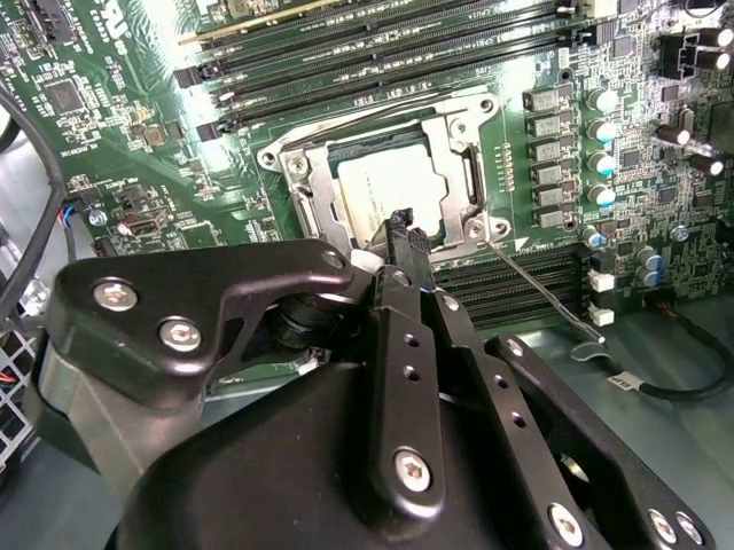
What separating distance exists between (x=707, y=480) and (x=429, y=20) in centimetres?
19.4

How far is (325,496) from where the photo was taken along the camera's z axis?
0.207 ft

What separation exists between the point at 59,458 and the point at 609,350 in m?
0.294

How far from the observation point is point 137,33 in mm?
174

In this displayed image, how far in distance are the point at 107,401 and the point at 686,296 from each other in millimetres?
258

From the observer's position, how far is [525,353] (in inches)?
4.50

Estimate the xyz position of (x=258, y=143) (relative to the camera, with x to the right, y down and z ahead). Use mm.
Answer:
(-46, -55, 194)

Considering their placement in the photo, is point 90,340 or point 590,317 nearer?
point 90,340

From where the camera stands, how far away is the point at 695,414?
0.590ft

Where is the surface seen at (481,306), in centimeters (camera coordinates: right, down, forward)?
(5.9, 1.7, 23.0)

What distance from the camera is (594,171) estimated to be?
19.5 cm

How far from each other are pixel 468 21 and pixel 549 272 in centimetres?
11.8

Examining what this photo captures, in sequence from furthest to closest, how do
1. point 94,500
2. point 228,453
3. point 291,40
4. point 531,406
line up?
1. point 94,500
2. point 291,40
3. point 531,406
4. point 228,453

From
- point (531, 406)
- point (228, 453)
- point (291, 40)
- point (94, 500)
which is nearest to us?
point (228, 453)

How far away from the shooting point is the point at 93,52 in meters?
0.177

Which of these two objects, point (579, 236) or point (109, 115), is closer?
point (109, 115)

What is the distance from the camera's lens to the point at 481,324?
23.6 centimetres

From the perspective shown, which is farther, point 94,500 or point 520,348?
point 94,500

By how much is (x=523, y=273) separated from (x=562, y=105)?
0.070 m

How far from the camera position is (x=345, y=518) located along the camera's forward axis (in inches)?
2.42

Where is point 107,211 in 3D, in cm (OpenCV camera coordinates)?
(-12.1, -2.9, 21.0)

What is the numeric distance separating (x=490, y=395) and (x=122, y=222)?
0.592 ft

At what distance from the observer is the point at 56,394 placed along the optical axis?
0.074m
